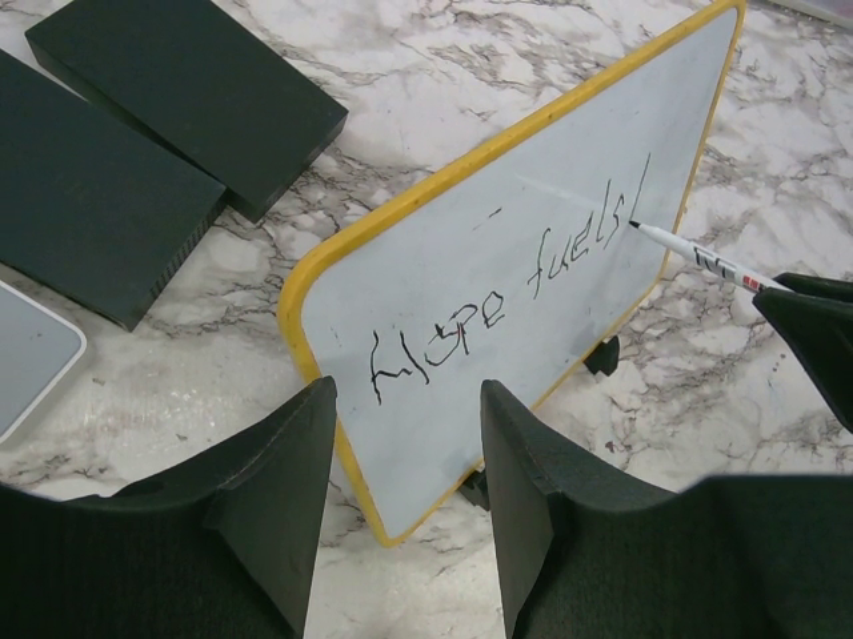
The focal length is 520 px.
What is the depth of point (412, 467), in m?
0.26
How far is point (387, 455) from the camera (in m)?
0.23
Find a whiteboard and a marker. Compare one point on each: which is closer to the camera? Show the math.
Whiteboard: pixel (499, 269), depth ≈ 22.2 cm
Marker: pixel (691, 252), depth ≈ 29.0 cm
Compare the depths: 22.2 < 29.0
Closer: whiteboard
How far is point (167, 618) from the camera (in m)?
0.06
